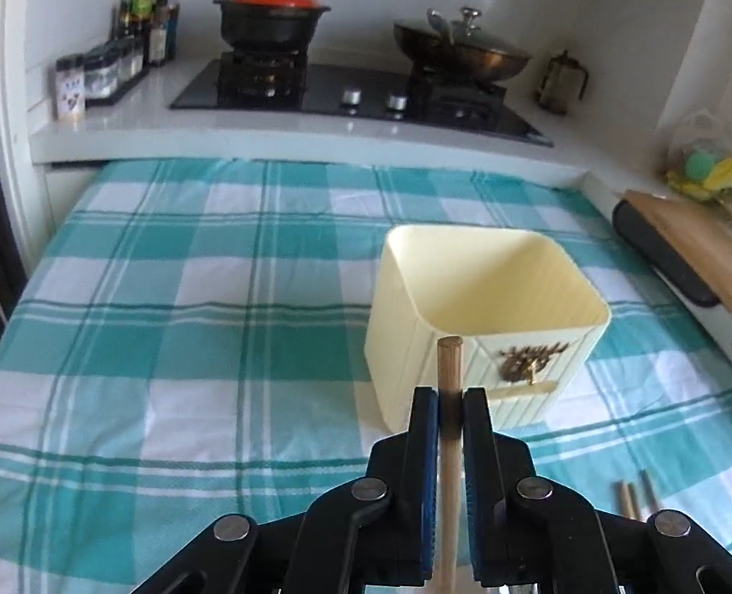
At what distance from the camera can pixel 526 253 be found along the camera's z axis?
0.38 meters

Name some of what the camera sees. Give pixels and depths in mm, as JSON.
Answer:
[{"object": "cream ribbed plastic box", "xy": [486, 308], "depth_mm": 405}]

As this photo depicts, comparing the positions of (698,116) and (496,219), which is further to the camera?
(698,116)

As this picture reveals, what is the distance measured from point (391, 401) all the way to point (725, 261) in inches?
23.16

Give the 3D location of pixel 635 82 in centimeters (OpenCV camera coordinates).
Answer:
(63.4, -53.2, 84.9)

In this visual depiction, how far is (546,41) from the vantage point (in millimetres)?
1094

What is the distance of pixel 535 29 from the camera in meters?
1.07

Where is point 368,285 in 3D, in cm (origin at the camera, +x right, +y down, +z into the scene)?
(0.2, -1.2, 48.3)

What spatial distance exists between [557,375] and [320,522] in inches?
11.43

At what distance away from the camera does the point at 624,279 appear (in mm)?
576

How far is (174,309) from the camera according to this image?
41.3 centimetres

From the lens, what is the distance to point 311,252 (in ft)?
1.69

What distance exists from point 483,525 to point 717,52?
114.5cm

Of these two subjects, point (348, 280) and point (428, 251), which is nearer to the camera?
point (428, 251)

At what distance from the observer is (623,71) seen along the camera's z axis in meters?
0.88

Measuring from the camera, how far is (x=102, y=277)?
1.413ft

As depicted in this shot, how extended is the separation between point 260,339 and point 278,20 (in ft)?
2.12
